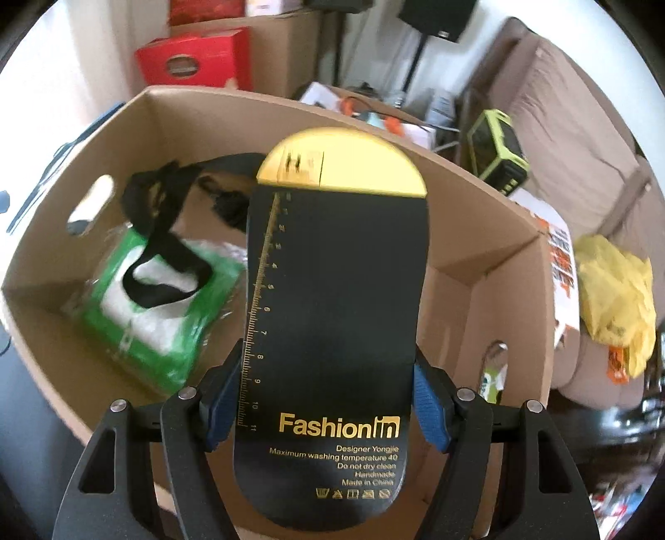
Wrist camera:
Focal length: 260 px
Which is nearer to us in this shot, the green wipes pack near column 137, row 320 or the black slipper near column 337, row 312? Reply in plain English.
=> Comparing the green wipes pack near column 137, row 320 and the black slipper near column 337, row 312, the smaller distance from the camera belongs to the black slipper.
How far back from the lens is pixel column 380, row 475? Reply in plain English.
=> In this image, the depth of pixel column 380, row 475 is roughly 8.0 cm.
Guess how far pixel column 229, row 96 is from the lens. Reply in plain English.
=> The camera is separated from pixel column 229, row 96 by 15.0 cm.
